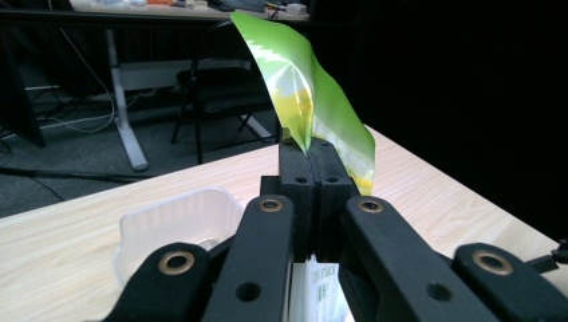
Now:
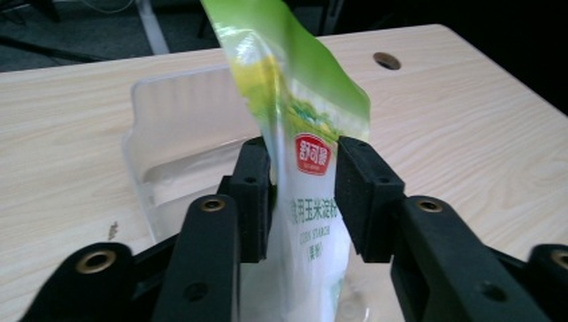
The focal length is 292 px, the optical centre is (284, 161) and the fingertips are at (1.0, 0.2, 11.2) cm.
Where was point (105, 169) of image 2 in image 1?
[97, 280]
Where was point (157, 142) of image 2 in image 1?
[138, 254]
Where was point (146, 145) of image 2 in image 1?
[130, 257]
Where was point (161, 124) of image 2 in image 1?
[141, 240]
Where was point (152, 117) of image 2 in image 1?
[134, 236]
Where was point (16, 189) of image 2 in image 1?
[27, 308]
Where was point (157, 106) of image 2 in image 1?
[138, 228]
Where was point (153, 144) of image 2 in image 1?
[135, 255]
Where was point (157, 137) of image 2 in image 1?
[138, 250]
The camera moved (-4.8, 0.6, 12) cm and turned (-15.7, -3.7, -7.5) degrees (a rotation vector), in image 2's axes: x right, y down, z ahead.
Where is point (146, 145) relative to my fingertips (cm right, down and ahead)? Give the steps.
In image 1: (130, 257)
Lens distortion: small
Corrected for the turn = (130, 257) rotated by (15.7, 3.7, 7.5) degrees = (154, 154)
Disparity in y = 154 − 145 = 9 px, too small to triangulate
Estimated depth ≈ 25.4 cm
Right of the camera = (x − centre x) × depth / focal length = (146 − 284) × 25.4 / 292 = -12.0 cm
Down from the camera = (y − centre y) × depth / focal length = (145 − 161) × 25.4 / 292 = -1.4 cm
From the fingertips = (right, down, depth) − fingertips = (-12.0, -1.4, 25.4) − (1.0, 0.2, 11.2) = (-13.0, -1.6, 14.2) cm
Between the fingers? no
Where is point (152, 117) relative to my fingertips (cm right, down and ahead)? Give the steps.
In image 1: (134, 236)
Lens distortion: small
Corrected for the turn = (134, 236) rotated by (15.7, 3.7, 7.5) degrees = (157, 136)
Disparity in y = 136 − 117 = 19 px
Pixels from centre = 136 − 161 = -25 px
Depth = (focal length × move down − pixels from centre × move ahead) / disparity = (292 × 0.6 − (-25) × 12) / 19 = (175.2 − (-300)) / 19 = 475.2 / 19 = 25.0 cm
Right of the camera = (x − centre x) × depth / focal length = (152 − 284) × 25.0 / 292 = -11.3 cm
Down from the camera = (y − centre y) × depth / focal length = (117 − 161) × 25.0 / 292 = -3.8 cm
From the fingertips = (right, down, depth) − fingertips = (-11.3, -3.8, 25.0) − (1.0, 0.2, 11.2) = (-12.3, -4.0, 13.8) cm
Between the fingers? no
